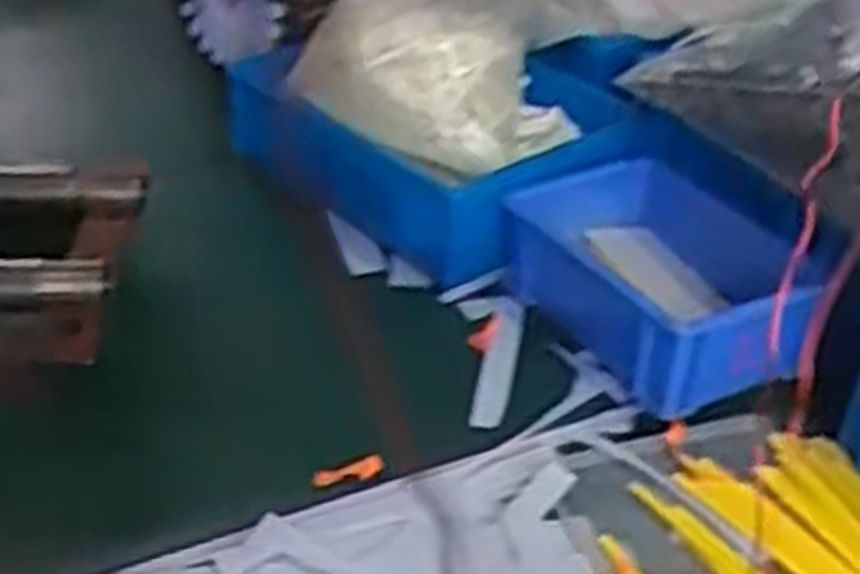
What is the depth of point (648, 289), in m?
0.625
